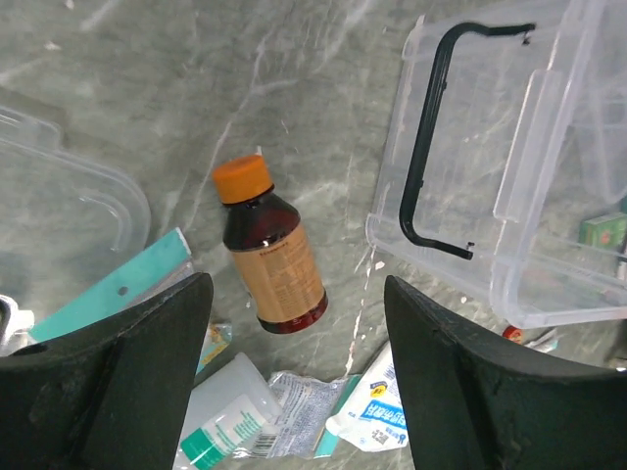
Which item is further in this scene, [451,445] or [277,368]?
[277,368]

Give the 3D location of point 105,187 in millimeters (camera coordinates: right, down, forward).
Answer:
(-106, -26, 195)

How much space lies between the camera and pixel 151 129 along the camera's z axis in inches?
7.79

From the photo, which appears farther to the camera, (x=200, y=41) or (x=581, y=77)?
(x=200, y=41)

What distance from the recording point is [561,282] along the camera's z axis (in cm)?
42.7

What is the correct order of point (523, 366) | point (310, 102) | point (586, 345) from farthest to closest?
point (586, 345) → point (310, 102) → point (523, 366)

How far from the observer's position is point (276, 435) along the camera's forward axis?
0.899 feet

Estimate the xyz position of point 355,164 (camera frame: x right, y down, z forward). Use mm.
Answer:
(29, -50, 261)

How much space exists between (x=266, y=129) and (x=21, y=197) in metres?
0.13

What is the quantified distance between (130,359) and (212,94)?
0.16 m

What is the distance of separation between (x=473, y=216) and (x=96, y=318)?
0.29 m

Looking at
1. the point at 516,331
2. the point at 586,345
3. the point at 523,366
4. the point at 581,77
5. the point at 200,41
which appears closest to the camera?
the point at 523,366

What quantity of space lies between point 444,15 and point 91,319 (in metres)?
0.29

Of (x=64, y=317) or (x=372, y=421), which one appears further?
(x=372, y=421)

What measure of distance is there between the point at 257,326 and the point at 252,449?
9.0cm

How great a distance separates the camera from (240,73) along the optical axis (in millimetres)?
211

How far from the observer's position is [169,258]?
0.20 metres

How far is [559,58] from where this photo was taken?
152 millimetres

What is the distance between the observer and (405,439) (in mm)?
338

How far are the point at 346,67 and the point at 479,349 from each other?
8.07 inches

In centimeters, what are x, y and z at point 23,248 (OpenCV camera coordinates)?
(-14.1, 0.5, 18.5)

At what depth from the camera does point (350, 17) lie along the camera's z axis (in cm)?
23.1

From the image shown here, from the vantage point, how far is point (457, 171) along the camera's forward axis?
0.31 metres
